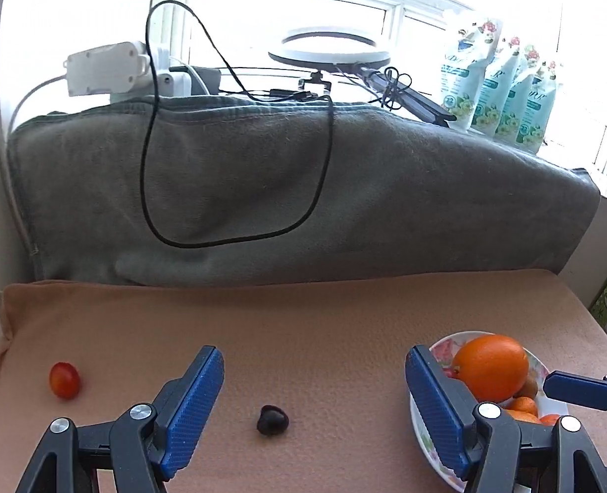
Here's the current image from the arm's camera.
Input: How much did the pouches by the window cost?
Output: I can't tell from the photo what the pouches cost.
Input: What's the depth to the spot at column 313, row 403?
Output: 22.7 centimetres.
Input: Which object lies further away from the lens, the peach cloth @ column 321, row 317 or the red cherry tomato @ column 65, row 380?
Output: The peach cloth.
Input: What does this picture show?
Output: Gripper fingers with blue pads reach over a brownish covered surface holding a small red fruit, a small dark object and a bowl of orange and red produce, with a grey cloth, a ring-shaped light and some pouches by a window behind.
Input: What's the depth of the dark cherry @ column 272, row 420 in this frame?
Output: 19.9 centimetres.
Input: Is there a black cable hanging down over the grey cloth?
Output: Yes, a black cable loops down in front of the grey cloth.
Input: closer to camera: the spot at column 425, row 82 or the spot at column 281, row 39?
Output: The spot at column 281, row 39.
